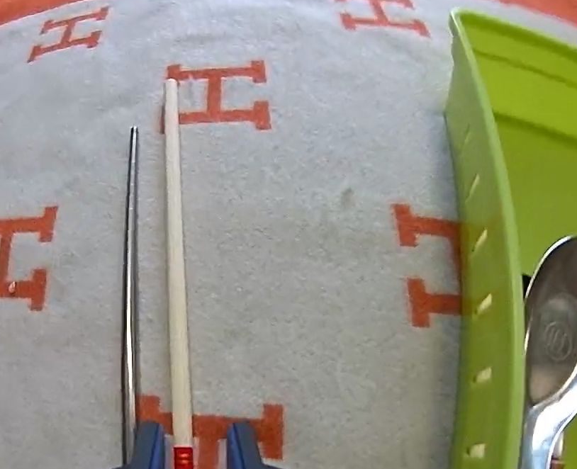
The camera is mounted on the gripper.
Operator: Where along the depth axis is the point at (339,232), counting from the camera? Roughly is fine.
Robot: Somewhere near 6 in.
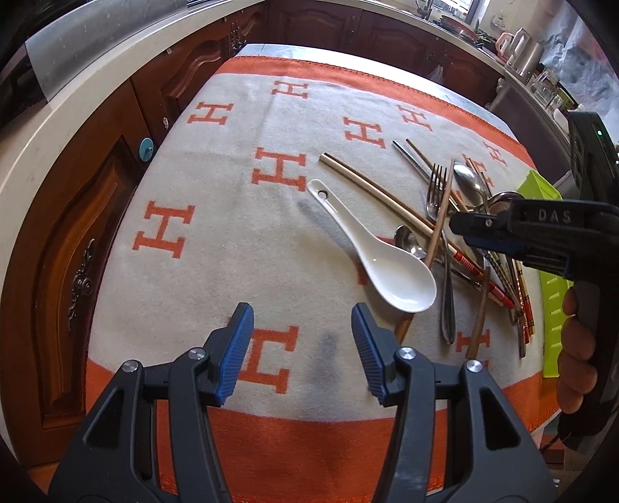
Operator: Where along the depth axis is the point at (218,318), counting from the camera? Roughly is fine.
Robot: Somewhere near 6 in.
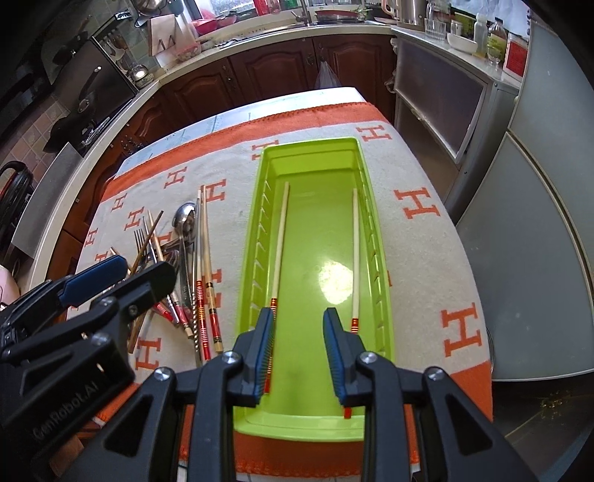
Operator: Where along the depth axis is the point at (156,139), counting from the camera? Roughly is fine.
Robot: Somewhere near 29 in.
